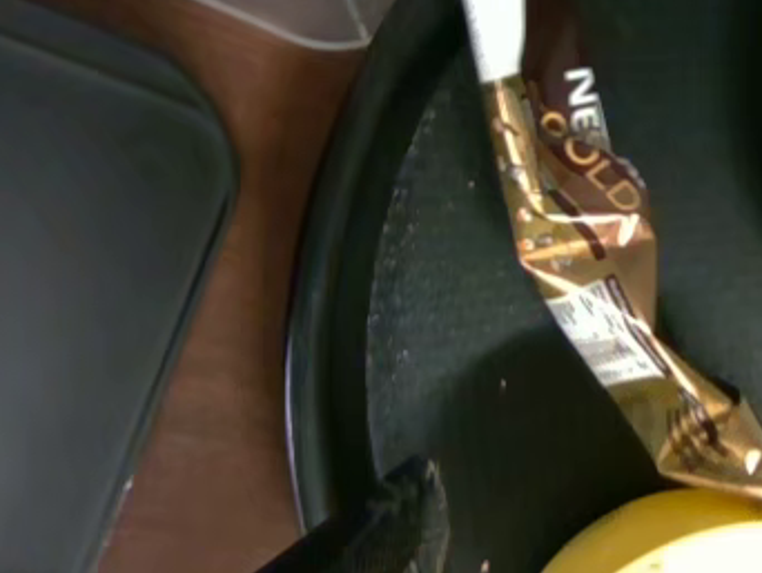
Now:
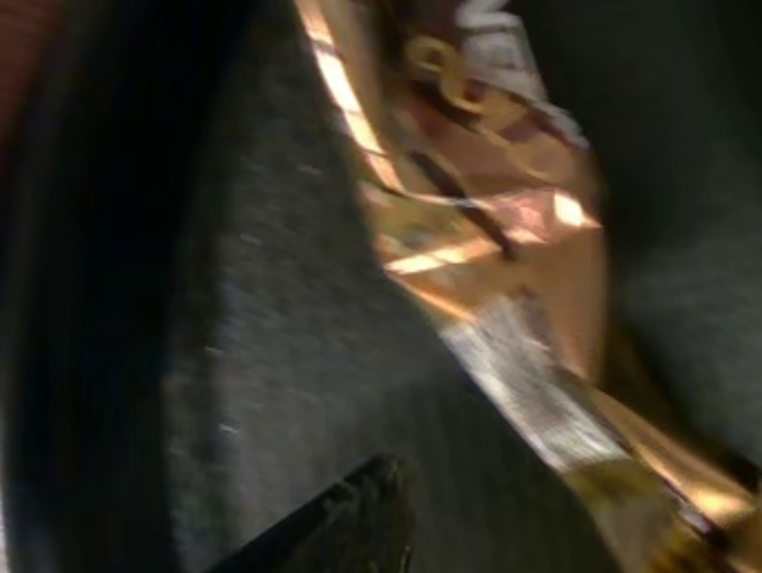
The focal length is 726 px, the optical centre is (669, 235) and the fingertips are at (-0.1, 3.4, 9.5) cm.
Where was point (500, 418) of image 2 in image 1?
[575, 353]
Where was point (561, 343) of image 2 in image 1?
[633, 308]
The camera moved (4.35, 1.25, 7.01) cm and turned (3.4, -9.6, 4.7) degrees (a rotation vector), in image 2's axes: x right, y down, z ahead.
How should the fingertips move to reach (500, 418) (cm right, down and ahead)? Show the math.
In image 1: (575, 353)
Lens distortion: small
Without the rotation = (575, 353) rotated by (-3.4, 9.6, -4.7) degrees = (708, 399)
Shift in x = 708 - 500 = 208 px
Pixels from centre = 708 - 669 = 39 px
Depth = (focal length * move right - pixels from centre * move ahead) / shift = (726 * 4.35 - 39 * 7.01) / 208 = (3158.1 - 273.39) / 208 = 2884.71 / 208 = 13.9 cm
Right of the camera = (x - centre x) * depth / focal length = (500 - 669) * 13.9 / 726 = -3.2 cm
Down from the camera = (y - centre y) * depth / focal length = (418 - 235) * 13.9 / 726 = 3.5 cm
From the fingertips = (right, down, depth) - fingertips = (-3.2, 3.5, 13.9) - (-0.1, 3.4, 9.5) = (-3.1, 0.1, 4.4) cm
Between the fingers? no
